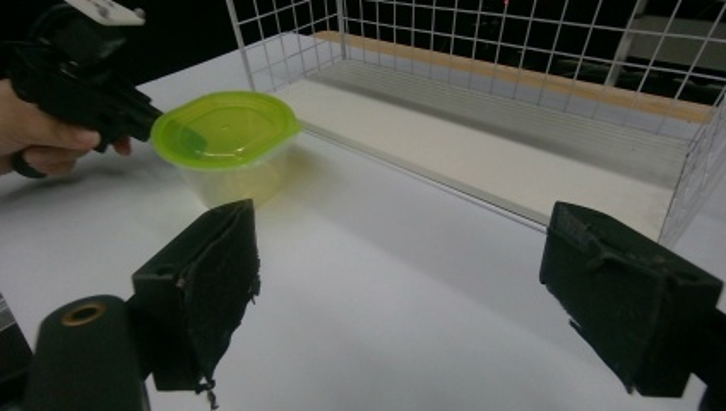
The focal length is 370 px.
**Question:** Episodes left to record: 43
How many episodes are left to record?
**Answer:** There are 43 episodes left to record.

**Question:** Work out which of pixel (343, 146) and pixel (567, 355) is closer to the camera. Tell me briefly.
**Answer:** I'd say pixel (567, 355).

**Question:** Compute the norm of the vector from the lime-green lid at (228, 129) to pixel (242, 71). [centimetres] Round it. Tell me briefly.
**Answer:** That's roughly 26 cm.

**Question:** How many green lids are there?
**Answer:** There is one green lid.

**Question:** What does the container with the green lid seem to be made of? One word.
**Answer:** Plastic

**Question:** What's the depth to pixel (307, 40)? [centimetres] Round it. Tell me briefly.
**Answer:** Roughly 62 cm from the viewpoint.

**Question:** Estimate the distance between the camera and the lime-green lid at (228, 129). [centimetres] Round it. Tell me briefly.
**Answer:** Its depth is about 32 cm.

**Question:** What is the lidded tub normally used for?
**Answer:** It is normally used for storing food.

